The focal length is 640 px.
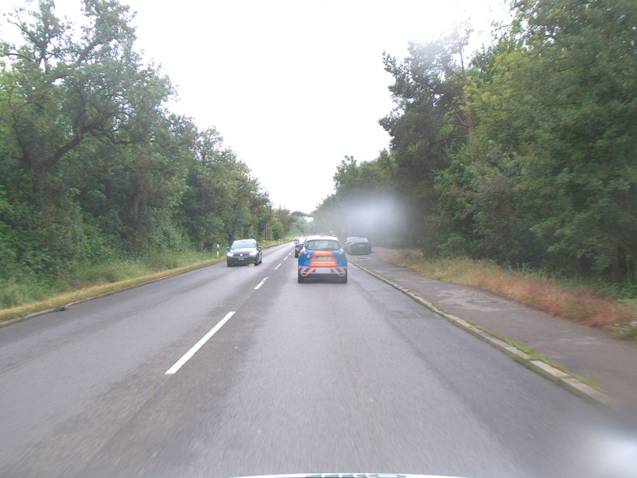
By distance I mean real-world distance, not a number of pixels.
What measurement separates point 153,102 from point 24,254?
6538mm

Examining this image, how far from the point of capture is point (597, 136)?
14416 millimetres

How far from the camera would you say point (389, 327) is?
11.2 meters

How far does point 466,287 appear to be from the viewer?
18070 mm

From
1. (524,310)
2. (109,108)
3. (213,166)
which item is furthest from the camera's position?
(213,166)

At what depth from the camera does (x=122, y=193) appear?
3430 centimetres

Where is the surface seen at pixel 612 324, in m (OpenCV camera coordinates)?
(4.48, 1.23, 9.76)

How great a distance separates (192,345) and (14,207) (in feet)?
50.6

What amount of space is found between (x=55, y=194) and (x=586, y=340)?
19.9 metres

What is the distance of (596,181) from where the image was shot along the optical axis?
12.9 m

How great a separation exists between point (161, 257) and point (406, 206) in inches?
571

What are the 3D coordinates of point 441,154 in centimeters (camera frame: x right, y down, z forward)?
(585, -383, 3060)

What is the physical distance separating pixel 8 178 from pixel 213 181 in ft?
99.2

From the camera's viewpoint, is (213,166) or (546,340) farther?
(213,166)

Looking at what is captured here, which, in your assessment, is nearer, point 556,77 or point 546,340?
point 546,340

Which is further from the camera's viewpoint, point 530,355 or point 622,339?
point 622,339

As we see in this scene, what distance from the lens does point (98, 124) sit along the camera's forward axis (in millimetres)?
22778

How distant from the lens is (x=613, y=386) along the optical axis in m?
6.60

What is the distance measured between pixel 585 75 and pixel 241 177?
1975 inches

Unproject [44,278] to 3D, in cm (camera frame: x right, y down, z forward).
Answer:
(-924, 128, 2176)

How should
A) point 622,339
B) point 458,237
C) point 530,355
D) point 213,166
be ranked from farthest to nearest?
1. point 213,166
2. point 458,237
3. point 622,339
4. point 530,355

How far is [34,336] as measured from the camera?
10801 mm

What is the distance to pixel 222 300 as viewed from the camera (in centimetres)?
1582
